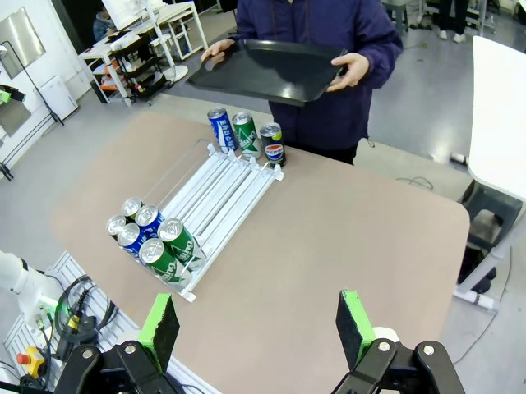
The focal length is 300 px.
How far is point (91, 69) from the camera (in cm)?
306.1
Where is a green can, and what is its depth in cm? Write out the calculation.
Position in the image: (173, 231)
Edges: (172, 253), (192, 235)
Span in the image = √((192 - 172)² + (253 - 235)²) = 27 px
Actual span ≈ 5.2 cm
Depth = focal length · actual span / span in the image = 300 · 5.2 / 27 = 57.8 cm
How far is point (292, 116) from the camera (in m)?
0.858
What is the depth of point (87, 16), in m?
2.972
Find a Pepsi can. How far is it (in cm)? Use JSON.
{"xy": [271, 133], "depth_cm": 68.6}
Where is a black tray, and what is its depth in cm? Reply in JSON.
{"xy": [288, 73], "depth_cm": 62.3}
